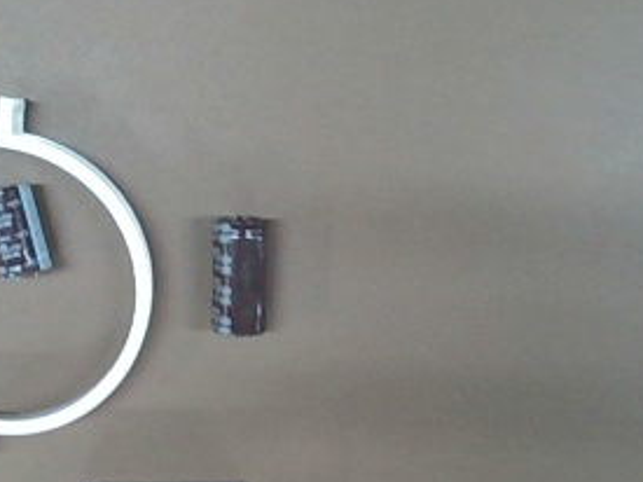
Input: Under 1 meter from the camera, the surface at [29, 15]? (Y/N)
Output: Y
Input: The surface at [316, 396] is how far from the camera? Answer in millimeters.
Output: About 509 millimeters
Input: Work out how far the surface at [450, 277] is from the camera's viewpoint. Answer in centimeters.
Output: About 50.9 centimeters
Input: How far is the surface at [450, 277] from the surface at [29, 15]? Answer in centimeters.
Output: About 26.5 centimeters
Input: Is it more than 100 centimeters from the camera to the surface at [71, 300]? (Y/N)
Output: N
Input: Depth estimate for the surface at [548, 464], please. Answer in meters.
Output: About 0.525 meters
